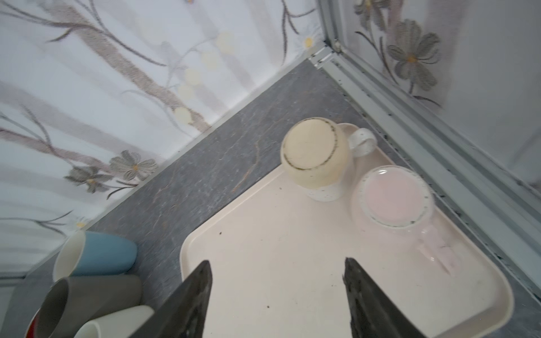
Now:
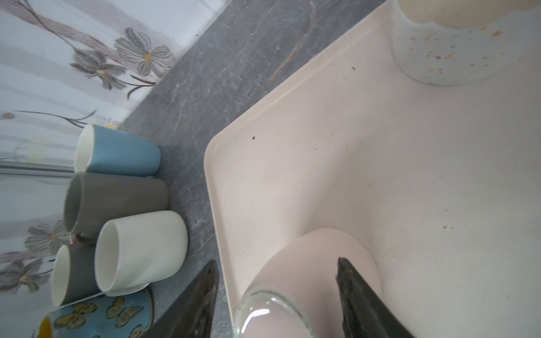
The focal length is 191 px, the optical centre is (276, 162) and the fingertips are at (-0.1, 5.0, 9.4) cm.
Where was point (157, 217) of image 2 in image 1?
[132, 314]
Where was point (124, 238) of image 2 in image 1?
[103, 337]
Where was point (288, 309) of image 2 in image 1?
out of view
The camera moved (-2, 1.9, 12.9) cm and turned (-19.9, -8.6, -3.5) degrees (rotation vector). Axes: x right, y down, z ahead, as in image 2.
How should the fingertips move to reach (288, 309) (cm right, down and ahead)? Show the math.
In image 1: out of view, so can't triangulate
Depth ≈ 9.0 cm
Right of the camera ≈ 0.6 cm
Down from the camera ≈ 6.5 cm
Offset = (right, down, depth) - fingertips = (0.6, 6.5, 9.0) - (-0.1, 5.0, 9.4) = (0.7, 1.5, -0.4) cm
Between the fingers? maybe
